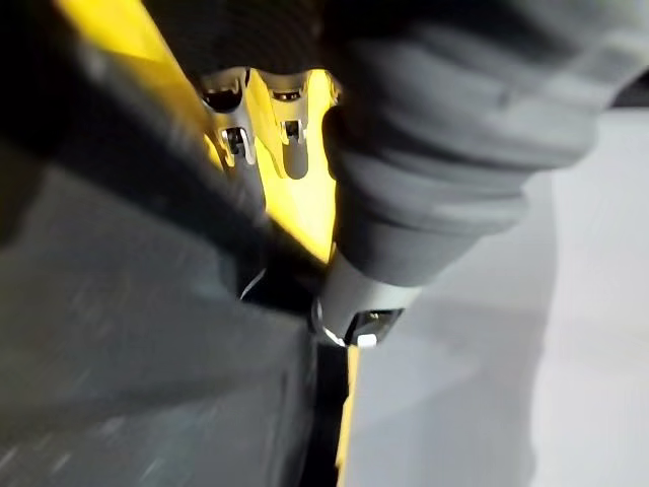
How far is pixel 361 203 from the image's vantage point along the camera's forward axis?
0.224 ft

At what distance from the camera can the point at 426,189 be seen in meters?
0.069

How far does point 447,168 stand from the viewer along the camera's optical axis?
6.6 centimetres

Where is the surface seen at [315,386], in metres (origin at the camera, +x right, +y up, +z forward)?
(-0.011, -0.083, 0.188)

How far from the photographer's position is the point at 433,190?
70mm

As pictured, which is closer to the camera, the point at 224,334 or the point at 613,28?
the point at 613,28

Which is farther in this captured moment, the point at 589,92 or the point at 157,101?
the point at 157,101

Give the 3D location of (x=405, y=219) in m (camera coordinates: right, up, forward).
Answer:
(0.017, 0.008, 0.073)

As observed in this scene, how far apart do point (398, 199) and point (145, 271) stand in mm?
99

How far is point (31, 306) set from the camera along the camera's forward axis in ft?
0.424

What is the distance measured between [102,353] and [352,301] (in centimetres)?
9.1

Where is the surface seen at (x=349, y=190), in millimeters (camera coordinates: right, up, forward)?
(4, 13, 67)

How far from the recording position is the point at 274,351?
0.559 ft

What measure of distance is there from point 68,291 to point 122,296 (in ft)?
0.165

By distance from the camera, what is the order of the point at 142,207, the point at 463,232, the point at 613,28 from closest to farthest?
the point at 613,28 → the point at 463,232 → the point at 142,207

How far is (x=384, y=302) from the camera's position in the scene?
0.099 metres

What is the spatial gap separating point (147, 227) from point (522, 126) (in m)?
0.123

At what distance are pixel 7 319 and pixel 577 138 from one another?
0.201 m

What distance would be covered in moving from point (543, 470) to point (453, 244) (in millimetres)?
672

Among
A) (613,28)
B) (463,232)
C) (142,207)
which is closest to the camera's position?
(613,28)

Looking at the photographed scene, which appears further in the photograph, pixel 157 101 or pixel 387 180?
pixel 157 101

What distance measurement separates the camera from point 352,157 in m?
0.064

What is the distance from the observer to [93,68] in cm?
12.7
